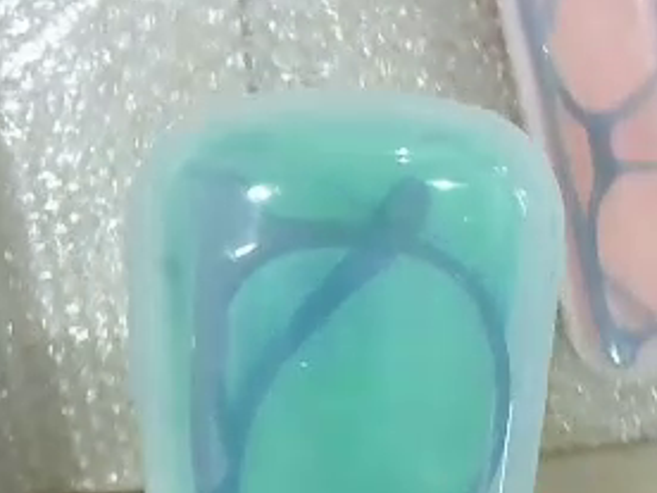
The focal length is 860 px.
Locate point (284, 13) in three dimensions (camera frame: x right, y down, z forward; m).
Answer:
(-0.015, -0.075, 0.270)

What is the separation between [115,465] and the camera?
31.0 centimetres

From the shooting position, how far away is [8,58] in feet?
0.89

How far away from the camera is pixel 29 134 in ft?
0.91

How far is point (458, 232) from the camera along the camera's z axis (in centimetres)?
11.5

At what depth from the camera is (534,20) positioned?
248 millimetres

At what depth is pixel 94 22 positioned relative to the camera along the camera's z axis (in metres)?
0.27

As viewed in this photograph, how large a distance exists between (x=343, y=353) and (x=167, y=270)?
0.086 ft

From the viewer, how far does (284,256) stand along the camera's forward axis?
113 millimetres

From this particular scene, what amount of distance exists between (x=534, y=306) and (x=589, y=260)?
15.3 centimetres

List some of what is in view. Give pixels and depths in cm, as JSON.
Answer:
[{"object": "mint green case", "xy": [346, 489], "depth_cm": 11.8}, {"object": "bubble wrap", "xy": [39, 146], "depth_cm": 28.0}, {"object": "pale pink case", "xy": [617, 117], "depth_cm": 25.5}]

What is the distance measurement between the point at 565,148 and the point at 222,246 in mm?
170

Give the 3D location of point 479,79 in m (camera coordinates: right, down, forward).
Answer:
(0.048, -0.055, 0.275)

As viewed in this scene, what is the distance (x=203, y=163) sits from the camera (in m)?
0.11

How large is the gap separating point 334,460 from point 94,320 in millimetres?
197

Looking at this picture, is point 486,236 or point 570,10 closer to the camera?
point 486,236

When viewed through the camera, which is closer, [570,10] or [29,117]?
[570,10]
